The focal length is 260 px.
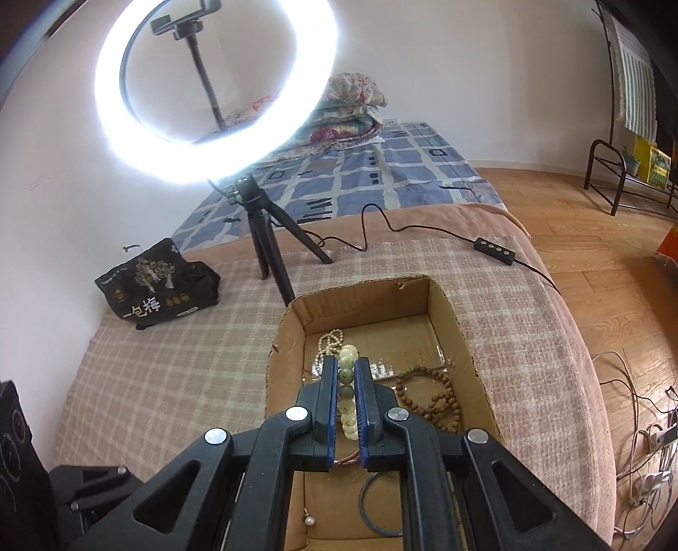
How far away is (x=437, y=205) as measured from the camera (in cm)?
47.2

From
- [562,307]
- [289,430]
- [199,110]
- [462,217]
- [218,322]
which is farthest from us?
[199,110]

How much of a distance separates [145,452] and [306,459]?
14.07 inches

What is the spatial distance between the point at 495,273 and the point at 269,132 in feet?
1.10

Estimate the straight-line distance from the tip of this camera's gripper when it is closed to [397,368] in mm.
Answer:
149

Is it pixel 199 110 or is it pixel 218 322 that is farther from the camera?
pixel 199 110

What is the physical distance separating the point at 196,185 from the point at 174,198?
0.15 meters

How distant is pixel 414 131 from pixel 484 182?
685mm

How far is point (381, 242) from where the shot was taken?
42.6 cm

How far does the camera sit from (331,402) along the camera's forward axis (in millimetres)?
86

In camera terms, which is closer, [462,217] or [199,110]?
[462,217]

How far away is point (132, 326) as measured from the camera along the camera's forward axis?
42.9 centimetres

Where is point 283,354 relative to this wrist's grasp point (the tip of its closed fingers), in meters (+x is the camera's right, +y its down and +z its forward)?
(-0.060, 0.025, 0.129)

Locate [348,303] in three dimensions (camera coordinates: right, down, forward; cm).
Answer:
(0.8, 1.0, 29.2)

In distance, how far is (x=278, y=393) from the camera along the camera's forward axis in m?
0.23

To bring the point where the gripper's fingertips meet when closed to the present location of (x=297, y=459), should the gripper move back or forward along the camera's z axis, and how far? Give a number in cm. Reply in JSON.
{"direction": "back", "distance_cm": 6.6}

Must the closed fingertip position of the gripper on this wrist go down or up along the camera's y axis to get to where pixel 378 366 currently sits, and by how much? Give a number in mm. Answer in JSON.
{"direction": "down", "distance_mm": 40}

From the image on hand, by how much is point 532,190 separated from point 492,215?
1.08m

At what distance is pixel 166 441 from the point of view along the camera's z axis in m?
0.25

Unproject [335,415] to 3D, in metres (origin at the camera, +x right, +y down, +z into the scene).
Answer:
(-0.002, 0.040, 0.081)

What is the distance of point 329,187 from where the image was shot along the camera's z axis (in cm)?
68.2

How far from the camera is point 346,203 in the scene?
58.1cm

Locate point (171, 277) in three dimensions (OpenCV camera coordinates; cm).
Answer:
(-27.4, -2.7, 35.6)

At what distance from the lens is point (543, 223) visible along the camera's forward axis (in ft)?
2.83

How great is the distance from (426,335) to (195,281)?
345mm

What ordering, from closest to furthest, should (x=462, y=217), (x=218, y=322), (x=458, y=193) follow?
(x=218, y=322) < (x=462, y=217) < (x=458, y=193)

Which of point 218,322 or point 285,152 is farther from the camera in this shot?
point 285,152
